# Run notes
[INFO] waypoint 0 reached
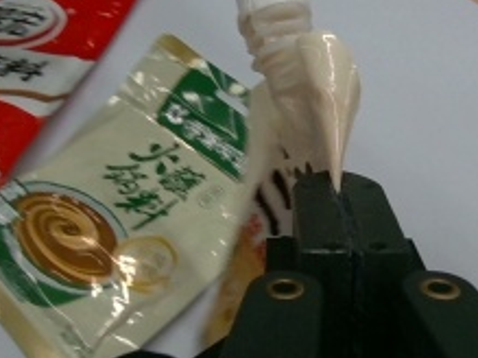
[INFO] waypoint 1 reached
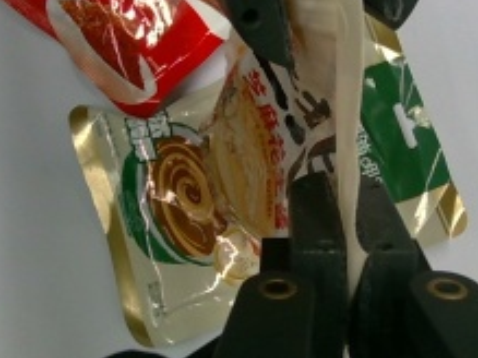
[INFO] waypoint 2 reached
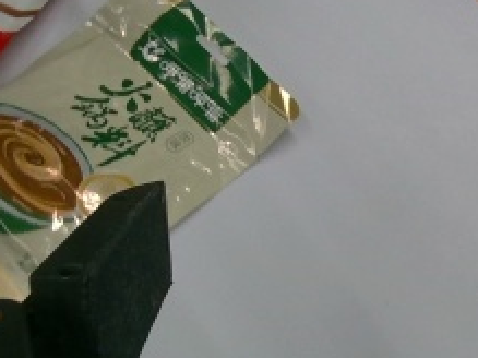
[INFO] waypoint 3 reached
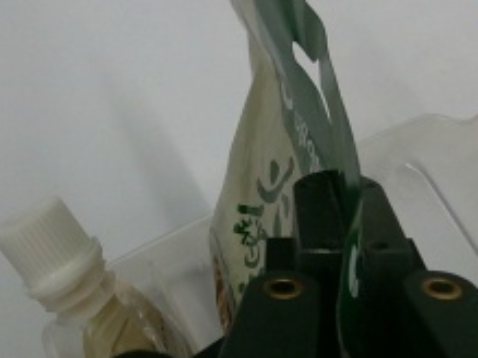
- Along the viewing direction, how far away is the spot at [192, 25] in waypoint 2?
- ~11.1 inches.
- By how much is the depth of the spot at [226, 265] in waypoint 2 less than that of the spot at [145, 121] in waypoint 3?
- 2.6 inches.
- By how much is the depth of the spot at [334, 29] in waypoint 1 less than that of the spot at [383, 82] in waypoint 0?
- 9.9 inches.
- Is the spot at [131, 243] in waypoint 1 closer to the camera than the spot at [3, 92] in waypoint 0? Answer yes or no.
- Yes.
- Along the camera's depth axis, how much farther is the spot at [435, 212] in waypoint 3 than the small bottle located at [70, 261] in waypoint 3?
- ~7.1 inches.
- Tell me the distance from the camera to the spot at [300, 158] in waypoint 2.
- ~10.9 inches.
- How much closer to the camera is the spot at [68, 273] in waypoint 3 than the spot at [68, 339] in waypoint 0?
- 3.9 inches.
